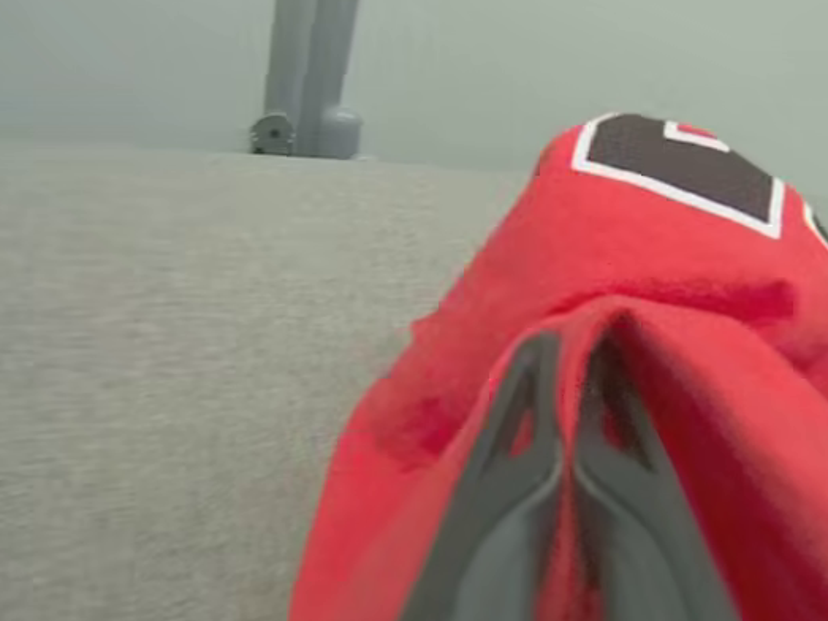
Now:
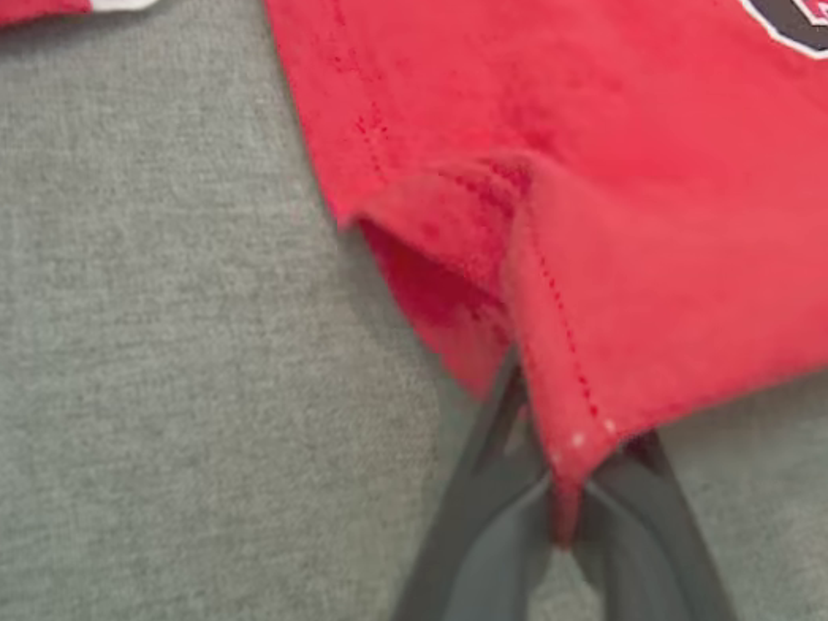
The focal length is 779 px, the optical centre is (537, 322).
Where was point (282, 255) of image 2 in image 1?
out of view
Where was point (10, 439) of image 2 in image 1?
out of view
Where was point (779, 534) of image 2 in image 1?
out of view
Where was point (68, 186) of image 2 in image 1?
out of view
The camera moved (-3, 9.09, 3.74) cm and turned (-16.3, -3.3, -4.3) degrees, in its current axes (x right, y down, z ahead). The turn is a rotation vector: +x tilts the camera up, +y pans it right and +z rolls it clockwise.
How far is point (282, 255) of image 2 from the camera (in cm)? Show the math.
Match in image 1: out of view, so can't triangulate
Estimated depth ≈ 14.5 cm
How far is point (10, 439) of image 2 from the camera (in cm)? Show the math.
Match in image 1: out of view, so can't triangulate
Estimated depth ≈ 11.7 cm
